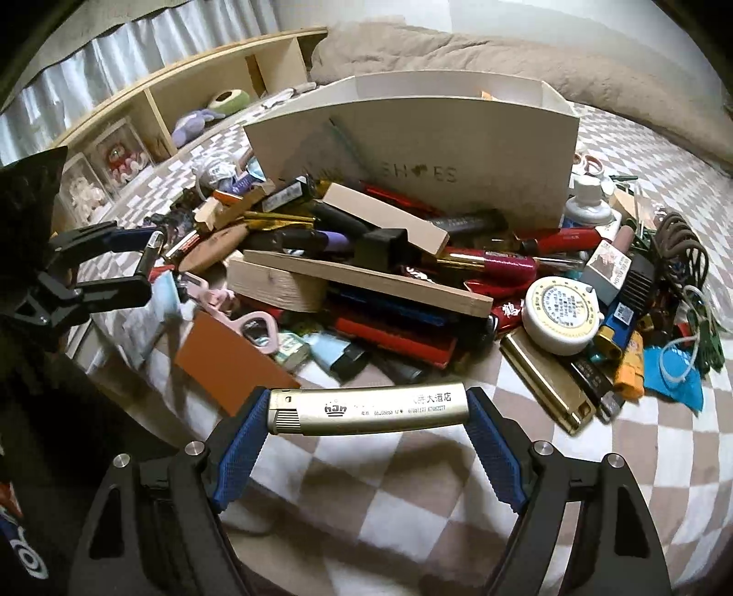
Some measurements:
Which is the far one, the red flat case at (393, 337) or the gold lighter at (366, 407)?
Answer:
The red flat case is the more distant one.
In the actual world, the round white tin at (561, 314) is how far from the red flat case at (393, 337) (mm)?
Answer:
Approximately 100 millimeters.
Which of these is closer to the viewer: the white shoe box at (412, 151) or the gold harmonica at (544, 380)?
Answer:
The gold harmonica is nearer the lens.
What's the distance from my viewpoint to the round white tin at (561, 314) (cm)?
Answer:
It's roughly 13.7 centimeters from the lens.
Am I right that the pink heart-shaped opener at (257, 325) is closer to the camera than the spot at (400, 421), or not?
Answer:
no
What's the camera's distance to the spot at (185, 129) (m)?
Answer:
About 0.599 meters from the camera.
